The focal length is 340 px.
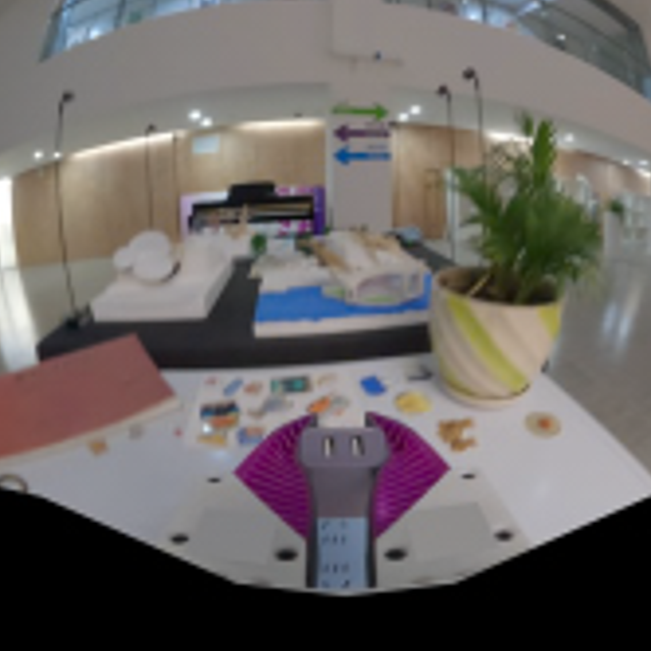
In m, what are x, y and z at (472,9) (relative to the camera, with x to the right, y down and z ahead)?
(2.014, -4.336, 2.833)

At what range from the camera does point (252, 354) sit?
2.108ft

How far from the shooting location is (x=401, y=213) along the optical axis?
194.86 inches

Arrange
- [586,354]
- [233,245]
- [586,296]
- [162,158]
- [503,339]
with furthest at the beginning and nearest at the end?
[162,158] → [586,296] → [586,354] → [233,245] → [503,339]

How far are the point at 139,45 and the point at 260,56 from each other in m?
1.478

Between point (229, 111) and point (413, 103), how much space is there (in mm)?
2334

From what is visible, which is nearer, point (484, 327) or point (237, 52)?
point (484, 327)

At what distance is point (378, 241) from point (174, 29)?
3488 mm

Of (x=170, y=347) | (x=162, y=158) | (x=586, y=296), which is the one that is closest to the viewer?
(x=170, y=347)

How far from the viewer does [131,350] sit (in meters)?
0.544

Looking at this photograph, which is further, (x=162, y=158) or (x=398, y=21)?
(x=162, y=158)

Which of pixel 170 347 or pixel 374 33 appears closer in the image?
pixel 170 347

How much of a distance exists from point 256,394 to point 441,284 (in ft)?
0.953

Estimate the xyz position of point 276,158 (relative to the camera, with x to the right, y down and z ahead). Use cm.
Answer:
(-76.4, -246.1, 466.1)

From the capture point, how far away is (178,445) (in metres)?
0.364

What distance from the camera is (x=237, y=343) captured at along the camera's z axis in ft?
2.141

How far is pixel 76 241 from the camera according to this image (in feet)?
15.449

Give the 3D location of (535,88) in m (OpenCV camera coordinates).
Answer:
(2.586, -2.856, 2.844)

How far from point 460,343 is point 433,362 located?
0.532 ft

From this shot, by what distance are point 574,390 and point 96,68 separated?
5.290m

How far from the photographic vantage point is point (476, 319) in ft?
1.122

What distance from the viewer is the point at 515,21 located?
2.821m

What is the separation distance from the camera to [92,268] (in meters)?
4.563
